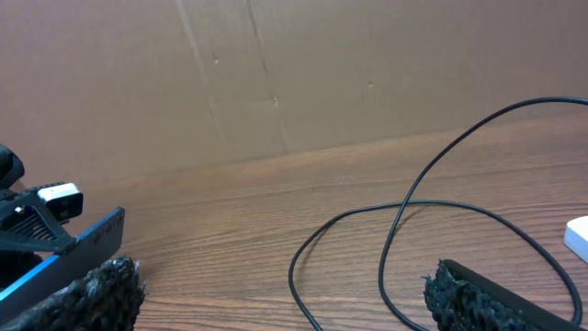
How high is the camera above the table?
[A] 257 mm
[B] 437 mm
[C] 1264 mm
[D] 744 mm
[A]
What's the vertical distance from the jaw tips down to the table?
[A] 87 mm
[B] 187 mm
[B]
